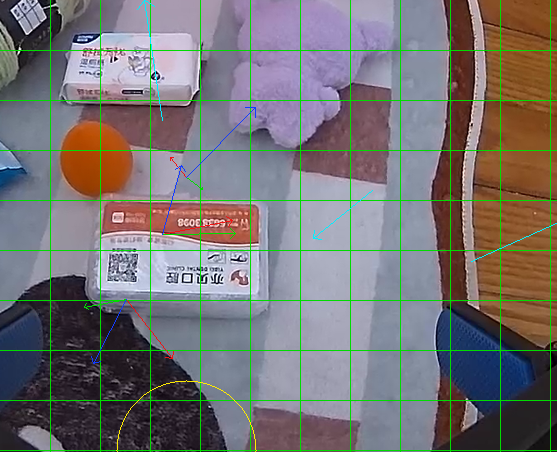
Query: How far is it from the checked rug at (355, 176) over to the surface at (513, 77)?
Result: Around 14.9 centimetres, point to point.
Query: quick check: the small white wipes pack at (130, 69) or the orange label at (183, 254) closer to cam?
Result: The orange label sits closer.
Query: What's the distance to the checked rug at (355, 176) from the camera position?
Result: Roughly 35.9 centimetres from the viewpoint.
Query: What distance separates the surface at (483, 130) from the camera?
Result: It's roughly 38.4 centimetres from the lens.
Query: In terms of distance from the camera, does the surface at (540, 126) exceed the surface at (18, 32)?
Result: Yes.
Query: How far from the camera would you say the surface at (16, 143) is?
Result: I'd estimate 35.0 centimetres.
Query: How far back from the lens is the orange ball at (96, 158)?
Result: About 31.2 centimetres from the camera.
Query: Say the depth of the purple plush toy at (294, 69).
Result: Somewhere near 34.1 centimetres.
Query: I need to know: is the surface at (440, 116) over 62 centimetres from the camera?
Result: No.
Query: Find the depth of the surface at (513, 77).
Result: Its depth is about 40.3 centimetres.
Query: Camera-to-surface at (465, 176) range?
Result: Maybe 36.5 centimetres.
